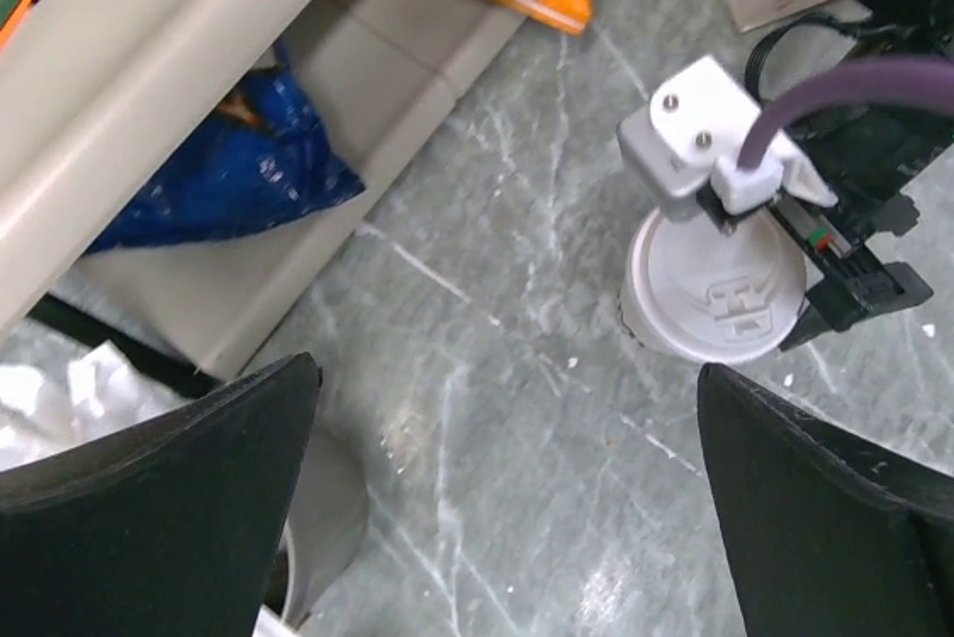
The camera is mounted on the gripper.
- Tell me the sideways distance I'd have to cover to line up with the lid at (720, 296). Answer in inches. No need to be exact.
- Estimate: 4 in right.
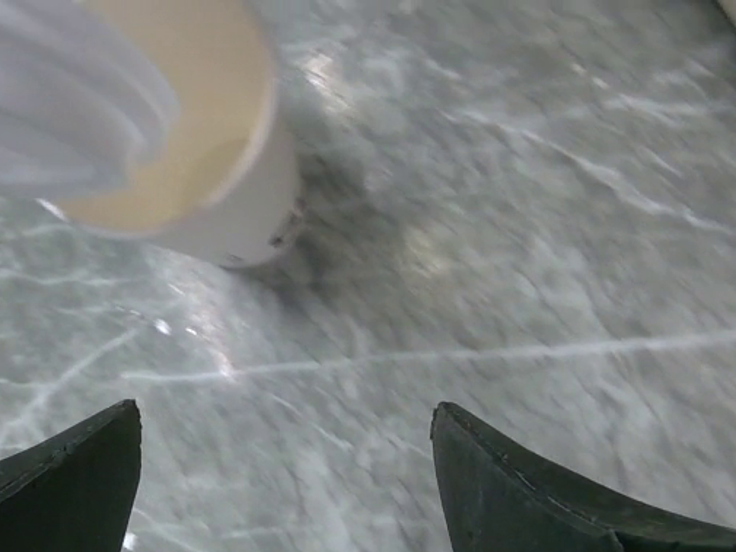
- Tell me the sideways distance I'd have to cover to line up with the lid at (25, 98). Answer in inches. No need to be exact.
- Estimate: 2 in left.
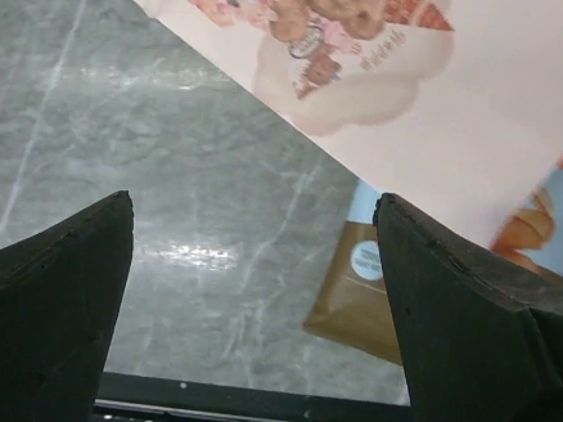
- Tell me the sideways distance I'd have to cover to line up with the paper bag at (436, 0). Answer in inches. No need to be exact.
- Estimate: 3 in right.
